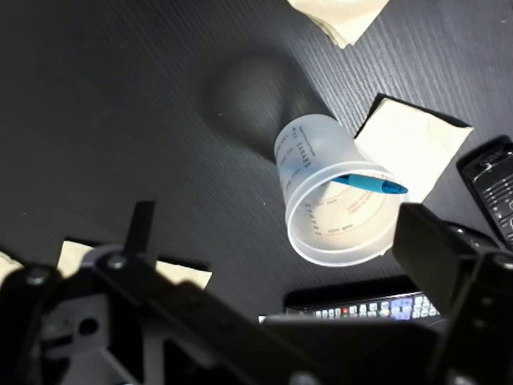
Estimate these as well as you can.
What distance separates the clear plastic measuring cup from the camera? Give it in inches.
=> 15.1 inches
